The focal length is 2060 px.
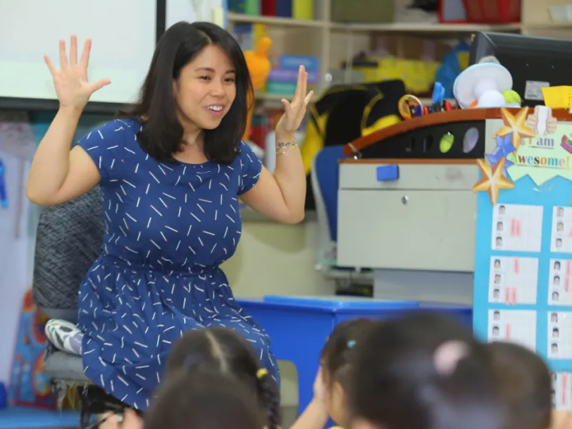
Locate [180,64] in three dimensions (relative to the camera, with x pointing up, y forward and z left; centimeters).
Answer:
(29, 399, 20)

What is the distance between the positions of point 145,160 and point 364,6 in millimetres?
4937

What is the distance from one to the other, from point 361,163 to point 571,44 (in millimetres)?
716

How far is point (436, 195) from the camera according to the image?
183 inches

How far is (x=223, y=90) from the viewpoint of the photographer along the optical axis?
400 cm

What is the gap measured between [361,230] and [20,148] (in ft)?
4.32

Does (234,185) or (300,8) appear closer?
(234,185)

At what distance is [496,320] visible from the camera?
171 inches

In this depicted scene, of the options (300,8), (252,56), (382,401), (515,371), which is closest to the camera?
(382,401)

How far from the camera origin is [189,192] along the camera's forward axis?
3943 millimetres

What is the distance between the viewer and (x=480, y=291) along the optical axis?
14.2ft

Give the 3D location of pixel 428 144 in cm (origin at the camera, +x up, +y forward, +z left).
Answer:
(16, 476, -33)

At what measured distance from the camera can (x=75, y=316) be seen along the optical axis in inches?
180

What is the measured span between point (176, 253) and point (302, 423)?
1.60 feet

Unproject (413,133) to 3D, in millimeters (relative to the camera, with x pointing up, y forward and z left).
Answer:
(190, 4820, -300)

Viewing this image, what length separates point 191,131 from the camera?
160 inches

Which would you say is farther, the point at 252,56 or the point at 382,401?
the point at 252,56

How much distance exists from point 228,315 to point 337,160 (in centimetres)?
196

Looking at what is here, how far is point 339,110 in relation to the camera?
22.4 feet

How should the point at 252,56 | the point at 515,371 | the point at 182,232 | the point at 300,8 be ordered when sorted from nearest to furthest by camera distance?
1. the point at 515,371
2. the point at 182,232
3. the point at 252,56
4. the point at 300,8

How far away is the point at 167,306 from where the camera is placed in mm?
3844

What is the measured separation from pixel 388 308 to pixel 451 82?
14.1 feet

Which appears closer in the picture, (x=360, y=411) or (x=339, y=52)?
(x=360, y=411)
